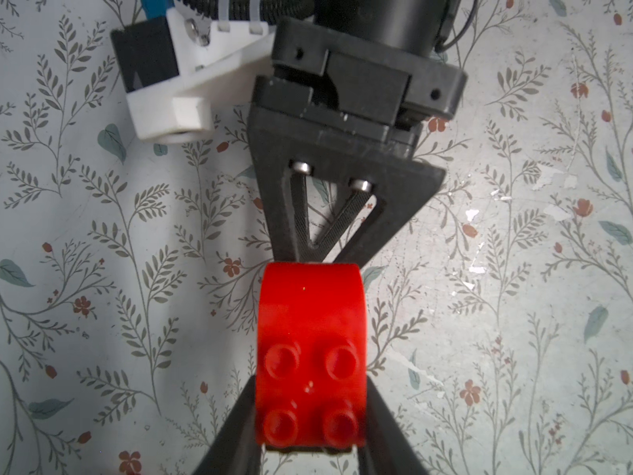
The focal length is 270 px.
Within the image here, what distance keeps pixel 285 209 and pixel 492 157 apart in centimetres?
16.9

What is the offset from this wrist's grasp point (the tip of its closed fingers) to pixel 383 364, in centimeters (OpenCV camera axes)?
(4.9, 3.1, 8.9)

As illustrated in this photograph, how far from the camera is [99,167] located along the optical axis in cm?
19.9

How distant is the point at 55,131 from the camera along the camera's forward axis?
20.2 cm

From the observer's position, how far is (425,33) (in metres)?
0.098

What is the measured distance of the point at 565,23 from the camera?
0.207m

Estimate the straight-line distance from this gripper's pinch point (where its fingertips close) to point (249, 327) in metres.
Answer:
0.103

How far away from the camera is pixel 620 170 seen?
0.196 meters

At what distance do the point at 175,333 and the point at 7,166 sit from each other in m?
0.184

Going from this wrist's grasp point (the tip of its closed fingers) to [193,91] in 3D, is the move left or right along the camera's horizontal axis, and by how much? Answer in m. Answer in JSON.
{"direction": "left", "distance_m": 0.053}

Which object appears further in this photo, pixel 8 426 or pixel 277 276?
pixel 8 426

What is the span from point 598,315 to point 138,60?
30.5 centimetres

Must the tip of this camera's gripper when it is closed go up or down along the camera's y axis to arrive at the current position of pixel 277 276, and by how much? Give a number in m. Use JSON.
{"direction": "up", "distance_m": 0.039}

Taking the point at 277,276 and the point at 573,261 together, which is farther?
the point at 573,261

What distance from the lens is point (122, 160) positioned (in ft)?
0.654

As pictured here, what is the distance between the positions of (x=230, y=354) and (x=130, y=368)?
0.073 metres

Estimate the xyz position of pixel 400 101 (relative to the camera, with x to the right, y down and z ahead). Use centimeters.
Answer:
(2.9, -4.4, 9.3)

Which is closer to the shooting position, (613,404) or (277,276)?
(277,276)

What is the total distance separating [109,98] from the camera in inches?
8.04

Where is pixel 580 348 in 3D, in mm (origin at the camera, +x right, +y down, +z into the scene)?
(176, 69, 185)

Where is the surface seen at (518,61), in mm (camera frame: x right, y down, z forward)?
(150, -123, 205)

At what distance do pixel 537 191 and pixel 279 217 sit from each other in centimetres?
19.0

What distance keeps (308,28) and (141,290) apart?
0.190 metres

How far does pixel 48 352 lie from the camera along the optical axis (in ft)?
0.611

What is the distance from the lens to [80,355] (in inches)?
7.32
